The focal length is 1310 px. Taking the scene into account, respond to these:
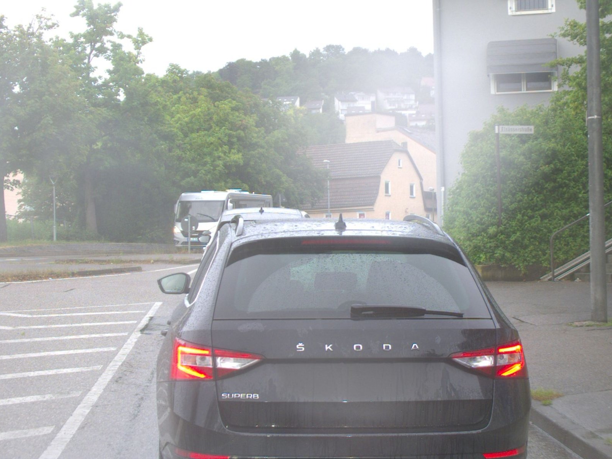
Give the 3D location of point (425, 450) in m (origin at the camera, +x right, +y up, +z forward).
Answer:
(0.47, -0.87, 5.20)

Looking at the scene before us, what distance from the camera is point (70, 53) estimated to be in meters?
49.0

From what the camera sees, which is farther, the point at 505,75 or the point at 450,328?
the point at 505,75

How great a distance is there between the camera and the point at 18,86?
4664 centimetres

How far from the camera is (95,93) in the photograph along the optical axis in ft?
173

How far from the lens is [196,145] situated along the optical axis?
60.7m

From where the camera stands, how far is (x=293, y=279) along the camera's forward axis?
5255 millimetres

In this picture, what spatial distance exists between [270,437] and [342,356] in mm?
428

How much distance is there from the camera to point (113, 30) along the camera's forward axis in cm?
5454

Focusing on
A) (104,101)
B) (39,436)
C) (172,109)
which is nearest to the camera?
(39,436)

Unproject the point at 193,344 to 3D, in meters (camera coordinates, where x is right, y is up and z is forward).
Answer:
(-0.46, -0.47, 5.31)

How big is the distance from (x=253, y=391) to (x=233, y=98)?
7472cm

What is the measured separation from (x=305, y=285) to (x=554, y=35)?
28888 mm

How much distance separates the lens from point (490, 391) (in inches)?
212

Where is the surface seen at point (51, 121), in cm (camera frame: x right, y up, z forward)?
(-897, 379, 4613)

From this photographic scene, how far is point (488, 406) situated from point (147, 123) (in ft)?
163

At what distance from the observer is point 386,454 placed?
17.3 ft

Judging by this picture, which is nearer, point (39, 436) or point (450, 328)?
point (450, 328)

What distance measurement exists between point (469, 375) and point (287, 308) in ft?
2.57

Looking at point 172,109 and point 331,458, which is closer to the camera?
point 331,458

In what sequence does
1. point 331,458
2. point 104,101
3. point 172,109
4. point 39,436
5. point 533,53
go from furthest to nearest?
point 172,109 → point 104,101 → point 533,53 → point 39,436 → point 331,458

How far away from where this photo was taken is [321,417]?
523 centimetres

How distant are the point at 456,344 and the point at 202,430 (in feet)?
3.53
